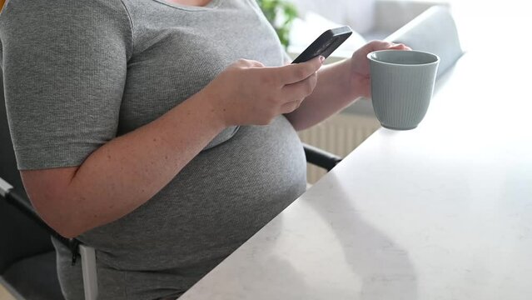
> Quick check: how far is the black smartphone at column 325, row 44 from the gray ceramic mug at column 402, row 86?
0.14 m.
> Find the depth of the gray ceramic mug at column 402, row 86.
1.42 m.
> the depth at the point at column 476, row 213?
1.34 m.
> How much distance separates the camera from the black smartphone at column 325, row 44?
1.34 m.
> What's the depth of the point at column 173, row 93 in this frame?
1.47 m.
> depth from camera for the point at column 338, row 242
1.26 m.
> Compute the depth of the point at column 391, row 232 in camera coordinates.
1.29 m.
